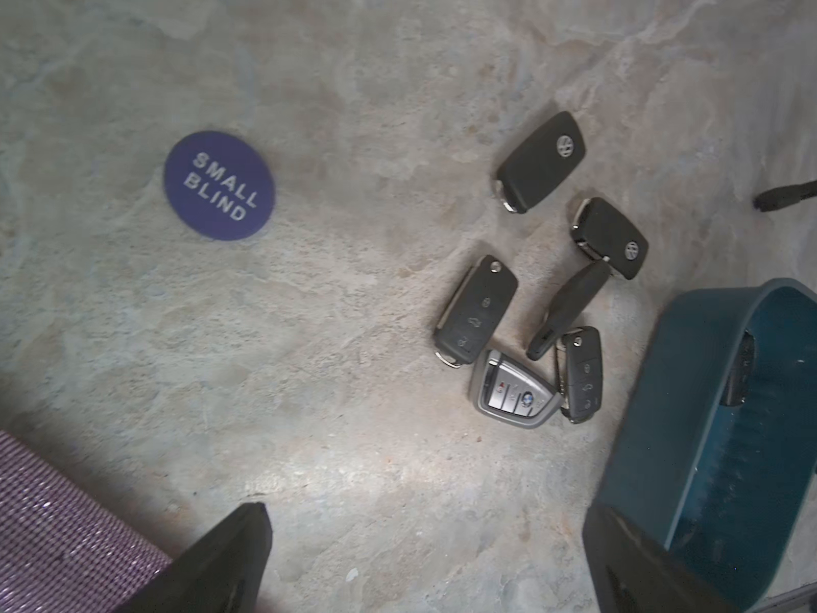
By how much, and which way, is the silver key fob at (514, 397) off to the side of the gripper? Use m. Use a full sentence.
The lateral shift required before the jaws line up with the silver key fob at (514, 397) is 0.057 m to the right.
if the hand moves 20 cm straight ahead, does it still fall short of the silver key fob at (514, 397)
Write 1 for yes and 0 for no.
0
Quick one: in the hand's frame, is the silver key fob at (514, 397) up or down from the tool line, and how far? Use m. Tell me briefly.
It's 0.060 m down in the gripper's frame.
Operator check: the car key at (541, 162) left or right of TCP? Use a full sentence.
For alignment with the car key at (541, 162), the direction of travel is right.
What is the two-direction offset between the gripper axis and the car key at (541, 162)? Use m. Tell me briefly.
You'd move 0.069 m to the right and 0.073 m up.
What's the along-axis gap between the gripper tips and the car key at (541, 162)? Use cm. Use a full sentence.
Moving straight along its axis, the tool tip reaches the level of the car key at (541, 162) after 16.7 cm.
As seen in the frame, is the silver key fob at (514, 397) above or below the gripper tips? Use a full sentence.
The silver key fob at (514, 397) appears above the gripper tips in the frame.
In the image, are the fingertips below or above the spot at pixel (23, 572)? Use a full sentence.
In the image, the fingertips are above the spot at pixel (23, 572).
